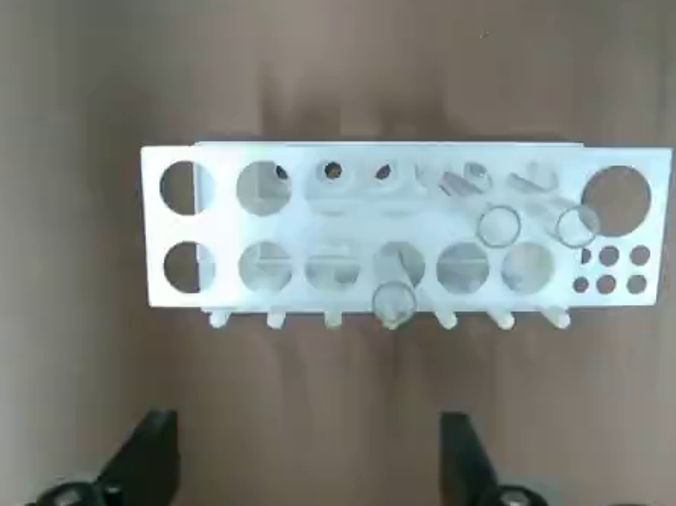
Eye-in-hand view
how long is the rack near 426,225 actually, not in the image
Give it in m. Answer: 0.222
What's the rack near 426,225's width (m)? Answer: 0.077
